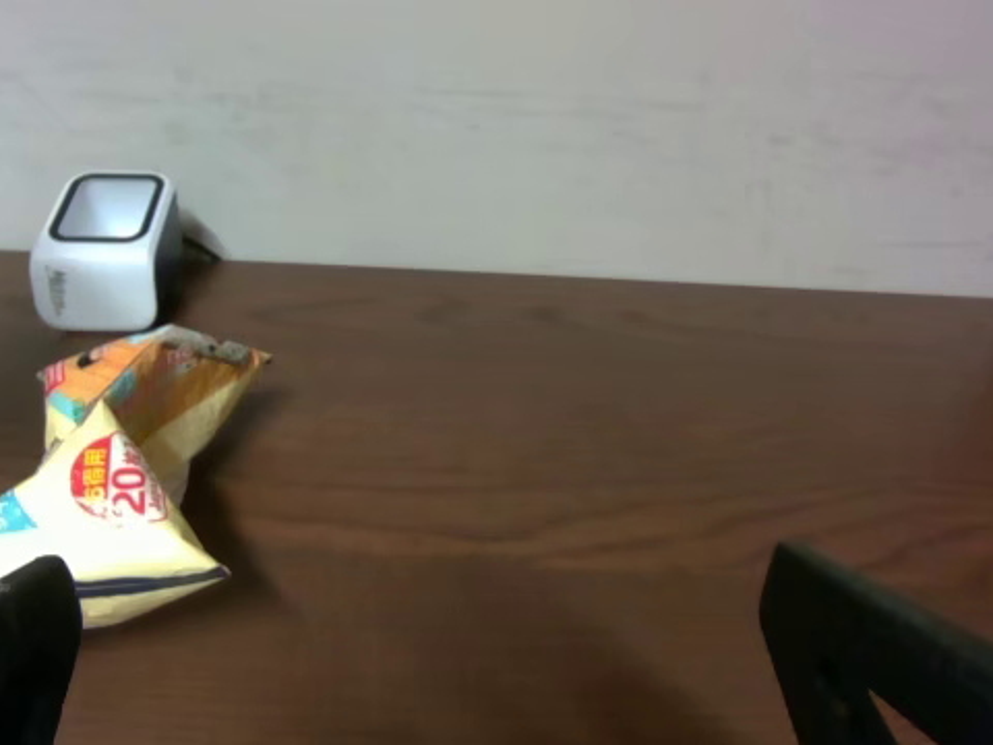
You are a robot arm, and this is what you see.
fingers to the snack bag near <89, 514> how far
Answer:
17.3 cm
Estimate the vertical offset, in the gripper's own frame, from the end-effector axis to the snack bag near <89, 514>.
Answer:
6.9 cm down
